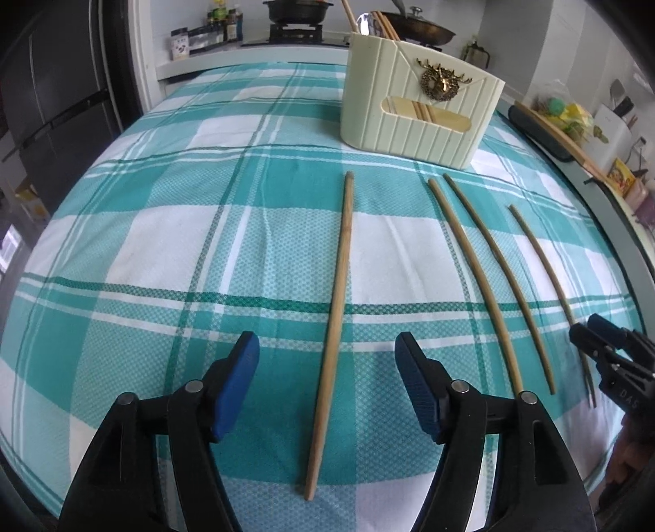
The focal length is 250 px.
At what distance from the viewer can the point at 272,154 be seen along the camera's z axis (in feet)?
0.73

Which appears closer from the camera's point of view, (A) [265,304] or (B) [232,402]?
(B) [232,402]

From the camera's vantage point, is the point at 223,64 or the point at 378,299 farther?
the point at 223,64

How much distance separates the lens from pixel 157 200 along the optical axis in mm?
179

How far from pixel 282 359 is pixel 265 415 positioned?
0.100ft

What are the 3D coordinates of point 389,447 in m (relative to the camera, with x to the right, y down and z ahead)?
(0.031, 0.086, 0.098)

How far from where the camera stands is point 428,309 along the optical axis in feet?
0.47

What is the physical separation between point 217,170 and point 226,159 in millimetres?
20

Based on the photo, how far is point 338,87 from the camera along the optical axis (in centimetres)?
38.3

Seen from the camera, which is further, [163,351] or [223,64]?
[223,64]

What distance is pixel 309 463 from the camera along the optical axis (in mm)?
92

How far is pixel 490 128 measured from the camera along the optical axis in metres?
0.39

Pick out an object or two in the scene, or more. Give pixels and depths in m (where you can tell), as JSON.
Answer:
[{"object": "dark fridge", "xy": [53, 102]}, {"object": "cream utensil holder", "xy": [417, 102], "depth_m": 0.189}, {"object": "black pot", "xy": [296, 12]}]

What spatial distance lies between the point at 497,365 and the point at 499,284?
66 mm

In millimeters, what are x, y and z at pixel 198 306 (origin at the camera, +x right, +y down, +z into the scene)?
(-73, 21, 132)

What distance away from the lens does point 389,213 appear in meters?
0.19

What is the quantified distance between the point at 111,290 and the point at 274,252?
0.401ft

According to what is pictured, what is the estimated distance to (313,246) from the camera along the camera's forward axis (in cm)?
16.5
